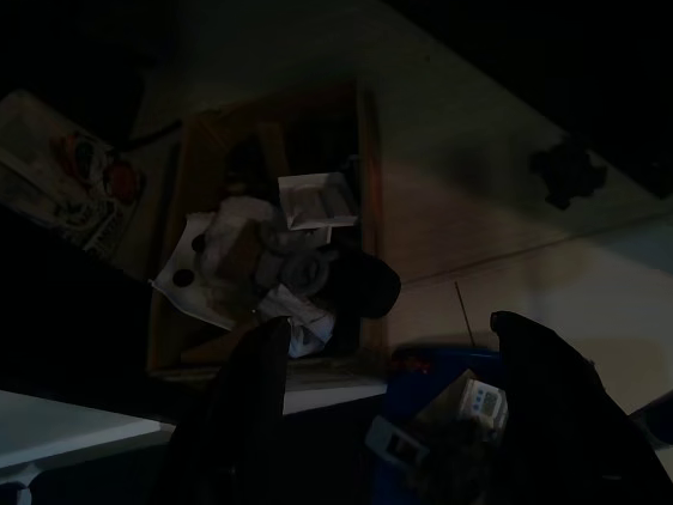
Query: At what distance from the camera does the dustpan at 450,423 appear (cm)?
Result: 59.7
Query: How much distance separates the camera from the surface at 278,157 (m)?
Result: 0.749
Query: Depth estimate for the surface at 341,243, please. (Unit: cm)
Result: 61.6
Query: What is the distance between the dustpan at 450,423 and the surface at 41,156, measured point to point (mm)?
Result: 793
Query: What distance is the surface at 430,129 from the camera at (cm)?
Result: 83.9
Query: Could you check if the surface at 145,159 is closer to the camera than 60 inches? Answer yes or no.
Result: yes
